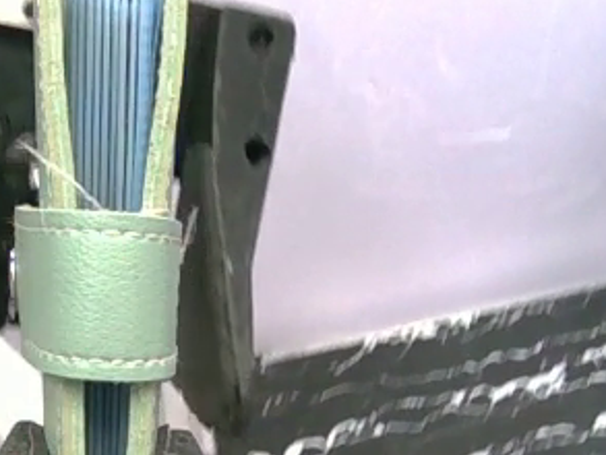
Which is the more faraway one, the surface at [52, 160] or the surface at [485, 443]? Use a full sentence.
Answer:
In this photo, of the surface at [52, 160] and the surface at [485, 443], the more distant one is the surface at [485, 443].
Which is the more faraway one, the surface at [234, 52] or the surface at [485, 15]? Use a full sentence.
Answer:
In this photo, of the surface at [234, 52] and the surface at [485, 15], the more distant one is the surface at [485, 15].
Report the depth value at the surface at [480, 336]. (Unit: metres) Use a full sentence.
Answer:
The distance between the lens and the surface at [480, 336] is 0.787 m.
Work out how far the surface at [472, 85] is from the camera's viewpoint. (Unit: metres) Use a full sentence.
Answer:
The surface at [472, 85] is at a depth of 0.752 m.
